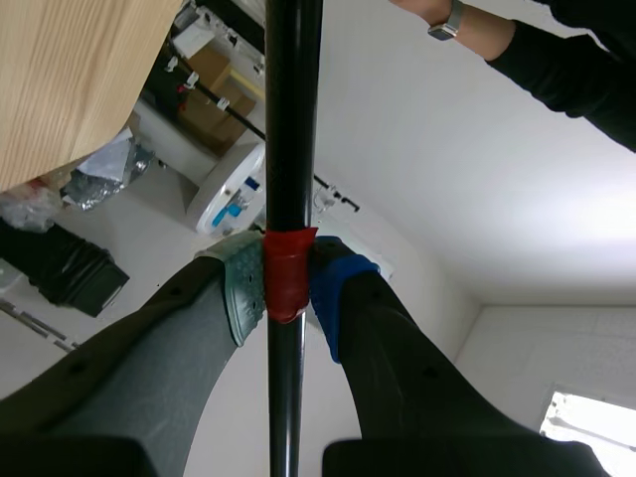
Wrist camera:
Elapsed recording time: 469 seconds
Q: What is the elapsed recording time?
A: The elapsed recording time is 469 seconds.
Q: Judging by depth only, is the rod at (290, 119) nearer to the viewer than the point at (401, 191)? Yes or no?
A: Yes
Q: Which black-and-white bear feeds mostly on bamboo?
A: The giant panda
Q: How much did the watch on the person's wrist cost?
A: The photo doesn't show what the watch cost, so I can't tell.
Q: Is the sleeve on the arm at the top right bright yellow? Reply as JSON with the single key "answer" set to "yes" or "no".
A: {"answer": "no"}
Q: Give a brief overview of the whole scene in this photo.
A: A gripper holds a black rod at a spot wrapped in red, inside a room with white walls that appears tilted. A wooden surface, a cardboard box and assorted clutter are on the left. At the top right, a person's arm in a dark sleeve is partly visible, and a bright window is at the lower right.
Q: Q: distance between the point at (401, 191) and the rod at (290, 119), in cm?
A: 222 cm
